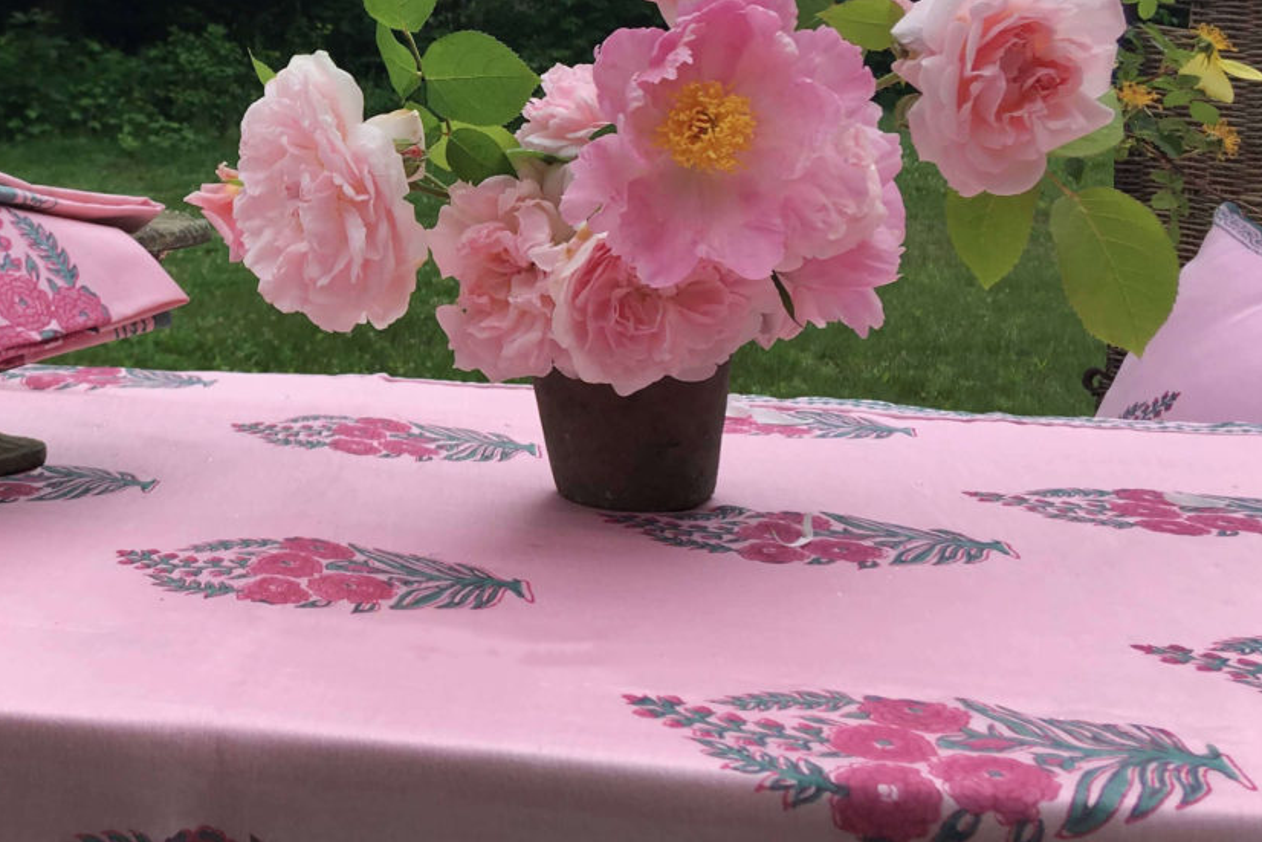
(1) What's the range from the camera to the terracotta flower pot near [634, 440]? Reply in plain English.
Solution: In this image, the depth of the terracotta flower pot near [634, 440] is roughly 113.4 centimetres.
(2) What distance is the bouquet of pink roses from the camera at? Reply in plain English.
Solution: Along the camera's viewing axis, the bouquet of pink roses is 99.2 centimetres out.
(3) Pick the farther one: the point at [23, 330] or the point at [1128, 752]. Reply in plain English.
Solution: Comparing how far the point at [23, 330] and the point at [1128, 752] are from the camera, the farther is the point at [23, 330].
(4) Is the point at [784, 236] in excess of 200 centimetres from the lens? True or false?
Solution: False
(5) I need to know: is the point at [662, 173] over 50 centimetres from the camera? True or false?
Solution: True
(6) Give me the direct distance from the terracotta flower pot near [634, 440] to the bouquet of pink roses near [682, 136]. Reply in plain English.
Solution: The straight-line distance between the terracotta flower pot near [634, 440] and the bouquet of pink roses near [682, 136] is 20.4 centimetres.
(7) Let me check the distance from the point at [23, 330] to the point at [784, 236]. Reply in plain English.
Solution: The direct distance between the point at [23, 330] and the point at [784, 236] works out to 38.6 centimetres.
